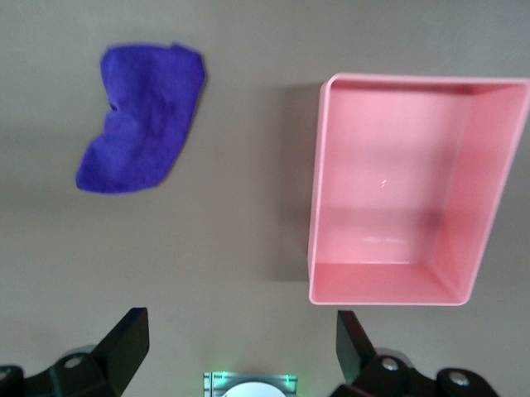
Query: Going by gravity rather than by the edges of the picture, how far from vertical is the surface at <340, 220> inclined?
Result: 89 degrees
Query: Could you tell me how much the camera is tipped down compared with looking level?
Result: 69 degrees
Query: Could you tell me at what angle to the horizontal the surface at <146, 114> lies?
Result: 43 degrees
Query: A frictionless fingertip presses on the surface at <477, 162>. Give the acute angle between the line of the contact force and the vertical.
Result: 88 degrees
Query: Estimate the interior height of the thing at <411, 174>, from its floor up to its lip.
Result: 0.094m
